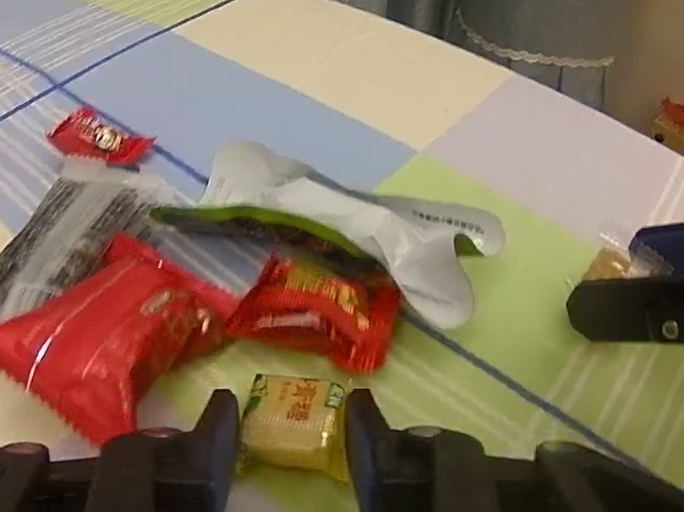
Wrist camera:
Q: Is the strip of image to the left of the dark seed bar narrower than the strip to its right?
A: yes
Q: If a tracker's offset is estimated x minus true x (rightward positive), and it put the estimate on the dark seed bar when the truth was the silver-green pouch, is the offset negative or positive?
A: negative
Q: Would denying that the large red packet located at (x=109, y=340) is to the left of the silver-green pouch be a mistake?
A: yes
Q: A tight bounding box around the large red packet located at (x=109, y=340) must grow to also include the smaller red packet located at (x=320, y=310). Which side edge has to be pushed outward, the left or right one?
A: right
